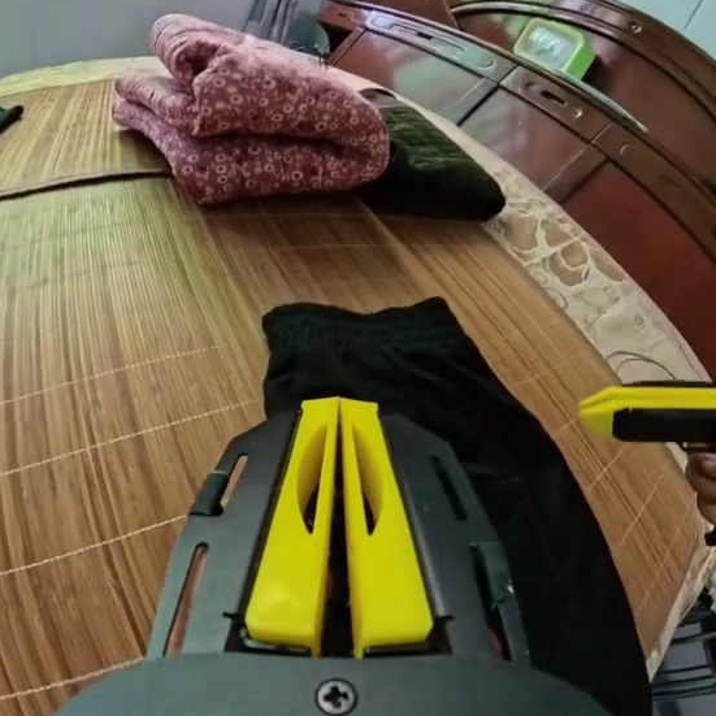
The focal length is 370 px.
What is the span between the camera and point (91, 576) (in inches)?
6.43

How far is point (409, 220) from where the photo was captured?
62.1 cm

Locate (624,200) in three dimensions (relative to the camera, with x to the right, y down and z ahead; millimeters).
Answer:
(596, -371, 674)

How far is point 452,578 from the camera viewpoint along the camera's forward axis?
0.065 m

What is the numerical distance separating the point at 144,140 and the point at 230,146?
233mm

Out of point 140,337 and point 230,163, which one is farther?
point 230,163

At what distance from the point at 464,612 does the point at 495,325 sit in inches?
19.21

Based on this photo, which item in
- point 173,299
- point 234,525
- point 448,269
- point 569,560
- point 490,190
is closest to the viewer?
point 234,525

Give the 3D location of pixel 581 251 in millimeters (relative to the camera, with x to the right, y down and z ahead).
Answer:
(465, -234, 684)

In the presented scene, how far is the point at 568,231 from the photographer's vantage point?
0.708 metres

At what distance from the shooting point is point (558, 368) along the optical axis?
0.500 meters

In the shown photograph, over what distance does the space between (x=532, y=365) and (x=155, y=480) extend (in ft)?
1.523

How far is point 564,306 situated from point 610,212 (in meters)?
0.301

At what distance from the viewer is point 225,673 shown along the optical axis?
40 millimetres

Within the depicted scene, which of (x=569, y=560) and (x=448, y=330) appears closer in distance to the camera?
(x=569, y=560)

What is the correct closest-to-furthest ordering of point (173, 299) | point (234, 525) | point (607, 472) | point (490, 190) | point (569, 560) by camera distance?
1. point (234, 525)
2. point (569, 560)
3. point (173, 299)
4. point (607, 472)
5. point (490, 190)

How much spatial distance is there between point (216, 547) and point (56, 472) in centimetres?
22.2

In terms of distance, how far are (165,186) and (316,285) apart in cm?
26.8

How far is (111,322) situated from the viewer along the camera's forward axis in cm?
28.6

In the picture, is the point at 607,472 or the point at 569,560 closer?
the point at 569,560

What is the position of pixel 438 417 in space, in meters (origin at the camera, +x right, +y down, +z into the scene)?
(0.072, 0.051, 0.319)

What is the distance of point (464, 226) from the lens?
2.289 feet

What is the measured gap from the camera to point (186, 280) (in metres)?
0.349
